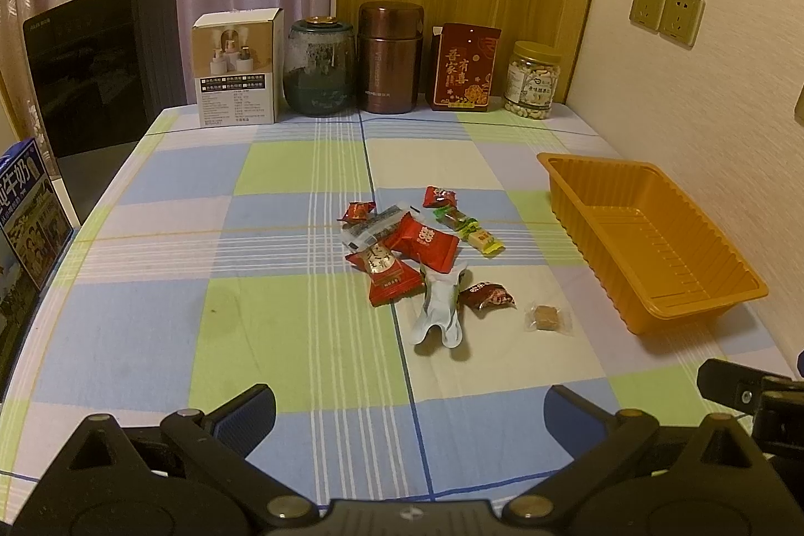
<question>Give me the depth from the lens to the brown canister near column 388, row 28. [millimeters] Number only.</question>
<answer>571</answer>
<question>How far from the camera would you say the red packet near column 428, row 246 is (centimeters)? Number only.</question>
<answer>40.1</answer>
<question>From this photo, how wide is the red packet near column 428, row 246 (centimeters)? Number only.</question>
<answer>3.5</answer>
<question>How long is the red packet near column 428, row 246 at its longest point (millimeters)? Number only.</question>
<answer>64</answer>
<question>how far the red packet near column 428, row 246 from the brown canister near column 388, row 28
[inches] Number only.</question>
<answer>16.4</answer>
